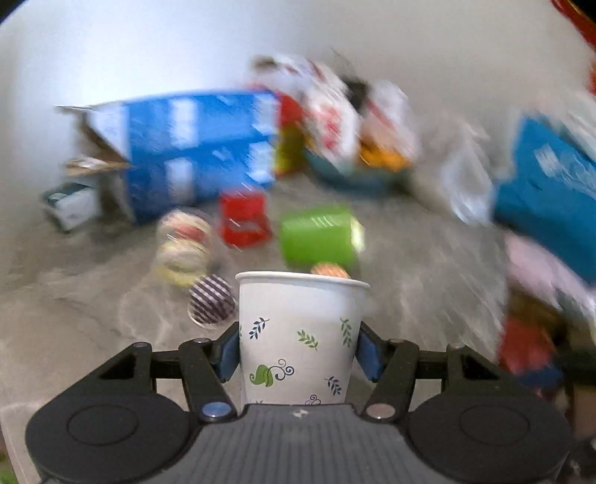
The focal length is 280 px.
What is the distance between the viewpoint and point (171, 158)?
0.392 meters

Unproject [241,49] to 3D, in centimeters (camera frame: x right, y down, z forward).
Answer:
(-16.0, -62.2, 60.8)

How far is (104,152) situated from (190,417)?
548 mm

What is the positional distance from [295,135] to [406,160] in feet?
0.860

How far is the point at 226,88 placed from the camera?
25.66 inches

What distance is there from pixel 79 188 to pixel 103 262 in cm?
22.1

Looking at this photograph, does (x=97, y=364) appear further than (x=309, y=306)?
Yes

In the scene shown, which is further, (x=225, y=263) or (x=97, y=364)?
(x=225, y=263)

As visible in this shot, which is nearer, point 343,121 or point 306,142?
point 343,121

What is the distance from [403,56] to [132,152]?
2.896ft

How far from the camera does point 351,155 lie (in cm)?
51.1

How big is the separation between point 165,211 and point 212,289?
0.261m

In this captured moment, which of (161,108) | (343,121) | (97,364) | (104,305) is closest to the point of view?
(97,364)

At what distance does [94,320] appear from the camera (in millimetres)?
237

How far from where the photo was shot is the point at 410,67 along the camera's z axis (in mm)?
698

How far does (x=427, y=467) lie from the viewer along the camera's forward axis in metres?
0.039

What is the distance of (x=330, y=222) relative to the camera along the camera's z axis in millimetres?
304

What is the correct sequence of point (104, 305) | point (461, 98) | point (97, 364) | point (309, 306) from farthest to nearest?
1. point (461, 98)
2. point (104, 305)
3. point (97, 364)
4. point (309, 306)

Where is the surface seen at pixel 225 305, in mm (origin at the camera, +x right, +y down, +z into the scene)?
(-67, 38, 254)

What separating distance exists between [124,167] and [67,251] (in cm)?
16.8

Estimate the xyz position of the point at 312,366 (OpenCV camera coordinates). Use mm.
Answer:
(6, 42, 110)

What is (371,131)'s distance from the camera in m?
0.540

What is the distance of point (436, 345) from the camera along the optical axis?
24.3 cm
